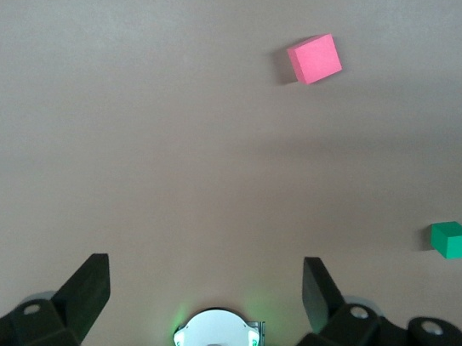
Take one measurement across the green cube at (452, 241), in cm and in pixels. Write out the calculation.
Physical size ≈ 7.0 cm
Edge pixels: (452, 222), (452, 258)
Size in the image = 258 − 222 = 36 px
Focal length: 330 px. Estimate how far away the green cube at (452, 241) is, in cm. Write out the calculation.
Depth = focal length × physical size / size in the image = 330 × 7.0 / 36 = 64.2 cm
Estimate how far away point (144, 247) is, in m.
0.668
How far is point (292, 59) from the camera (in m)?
0.546
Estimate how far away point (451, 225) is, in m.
0.652
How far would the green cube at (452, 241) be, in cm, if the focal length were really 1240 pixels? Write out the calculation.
Depth = focal length × physical size / size in the image = 1240 × 7.0 / 36 = 241.1 cm
